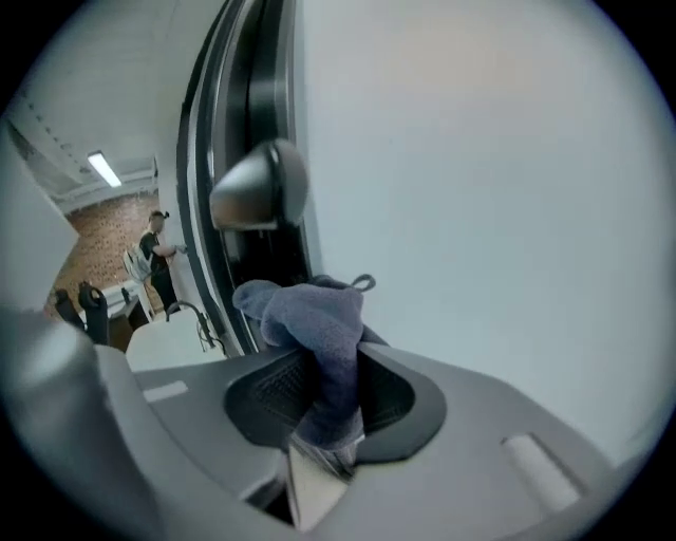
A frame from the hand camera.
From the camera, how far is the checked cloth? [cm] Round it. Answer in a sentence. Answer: I don't see any checked cloth in this image.
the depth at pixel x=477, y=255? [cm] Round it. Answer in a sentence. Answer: Pixel x=477, y=255 is at a depth of 7 centimeters.
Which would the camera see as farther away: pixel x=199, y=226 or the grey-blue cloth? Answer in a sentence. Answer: For pixel x=199, y=226 versus the grey-blue cloth, the deeper object is pixel x=199, y=226.
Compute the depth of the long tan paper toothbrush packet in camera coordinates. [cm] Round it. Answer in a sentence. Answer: No long tan paper toothbrush packet in view, so I can't say.
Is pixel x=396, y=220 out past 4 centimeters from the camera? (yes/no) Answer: Yes.
